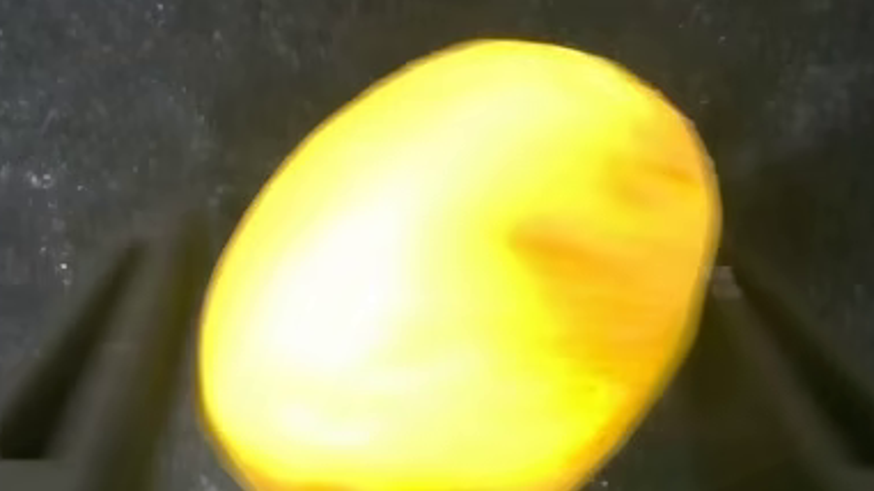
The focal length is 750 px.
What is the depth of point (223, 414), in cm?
9.7
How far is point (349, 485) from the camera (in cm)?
9.1
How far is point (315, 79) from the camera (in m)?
0.125
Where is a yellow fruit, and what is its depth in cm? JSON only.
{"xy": [457, 304], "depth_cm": 8.5}
